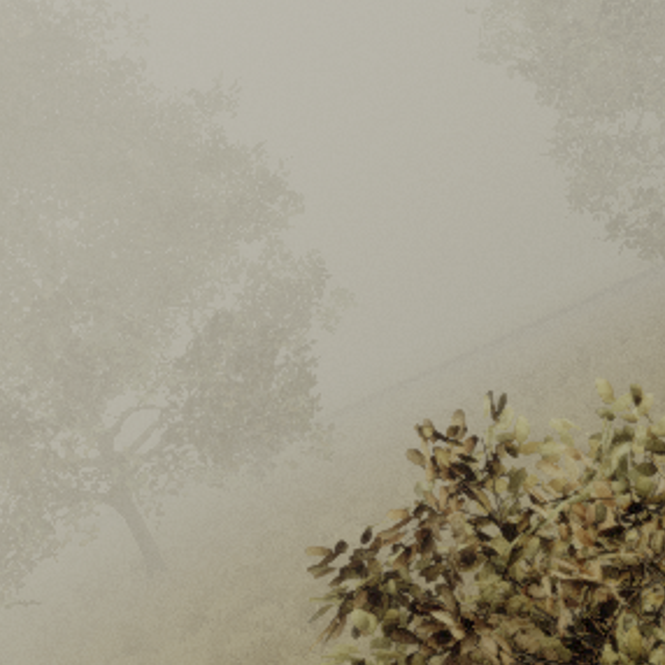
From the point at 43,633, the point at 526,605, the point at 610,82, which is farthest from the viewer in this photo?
the point at 610,82

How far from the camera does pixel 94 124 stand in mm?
21114

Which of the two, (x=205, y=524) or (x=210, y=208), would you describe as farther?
(x=205, y=524)

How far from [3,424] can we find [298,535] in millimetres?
6822

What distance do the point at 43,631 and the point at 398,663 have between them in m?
18.7

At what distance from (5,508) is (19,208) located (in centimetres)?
685

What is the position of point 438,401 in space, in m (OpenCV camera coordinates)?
(4.26, 2.44, 29.11)

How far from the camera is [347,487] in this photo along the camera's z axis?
20488mm

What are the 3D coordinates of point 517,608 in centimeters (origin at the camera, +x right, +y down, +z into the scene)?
(94, 131, 383)

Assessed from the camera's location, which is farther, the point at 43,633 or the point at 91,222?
the point at 91,222

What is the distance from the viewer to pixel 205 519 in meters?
27.5

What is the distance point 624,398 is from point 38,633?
2074cm

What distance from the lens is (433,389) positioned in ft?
107

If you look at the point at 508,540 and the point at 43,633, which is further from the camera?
the point at 43,633

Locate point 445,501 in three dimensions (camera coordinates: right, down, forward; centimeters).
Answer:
(55, 75, 358)

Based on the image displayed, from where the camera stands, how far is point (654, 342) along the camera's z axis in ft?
65.5

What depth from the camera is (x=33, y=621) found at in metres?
21.5

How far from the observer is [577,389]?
1776 cm

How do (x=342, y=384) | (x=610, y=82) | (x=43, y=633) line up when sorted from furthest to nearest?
(x=342, y=384) > (x=610, y=82) > (x=43, y=633)

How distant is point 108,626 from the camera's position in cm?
1831
